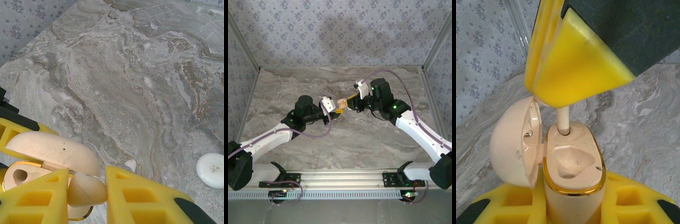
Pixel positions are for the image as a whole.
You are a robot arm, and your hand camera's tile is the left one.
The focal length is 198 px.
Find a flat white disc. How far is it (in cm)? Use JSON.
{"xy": [216, 170], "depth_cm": 27.8}
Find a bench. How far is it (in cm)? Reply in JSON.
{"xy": [149, 82], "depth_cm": 41.9}
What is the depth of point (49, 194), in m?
0.07
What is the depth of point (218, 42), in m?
0.41
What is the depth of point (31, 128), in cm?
12.5
